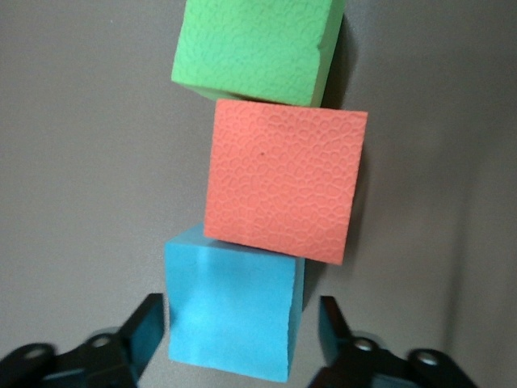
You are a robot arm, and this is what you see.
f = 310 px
1. In this photo, is the green block at pixel x=266, y=50 on the right or the left side of the gripper?
right
2. In which horizontal direction in the image should the gripper be moved to increase its clearance from the pink block at pixel x=284, y=165?
left
3. If the robot picked up the pink block at pixel x=284, y=165, which way would it have to carry it in the image to reach the green block at pixel x=266, y=50, down or up?
up
4. Quick question: up or down in the image to get the gripper away from the blue block at pixel x=236, y=295?
down
